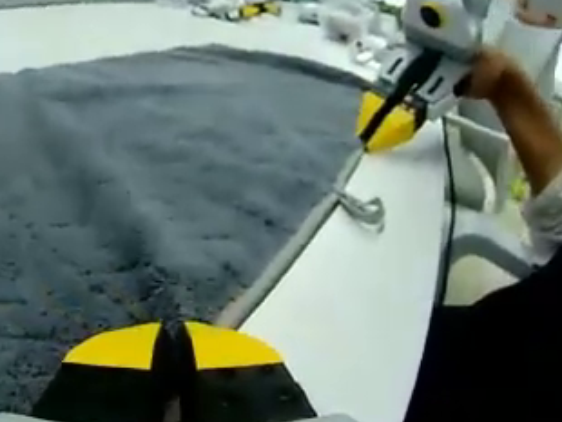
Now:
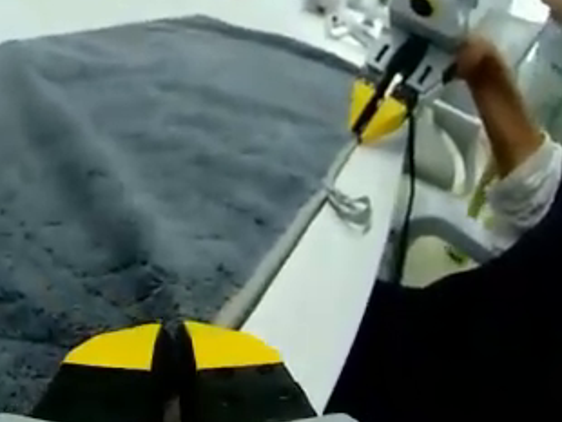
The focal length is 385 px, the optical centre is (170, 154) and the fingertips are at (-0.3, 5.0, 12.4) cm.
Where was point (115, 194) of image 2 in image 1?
[122, 201]
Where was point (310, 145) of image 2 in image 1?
[321, 153]
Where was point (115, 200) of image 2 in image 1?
[122, 206]
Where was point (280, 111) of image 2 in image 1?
[291, 124]
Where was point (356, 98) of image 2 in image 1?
[365, 109]
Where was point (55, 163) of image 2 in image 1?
[65, 173]
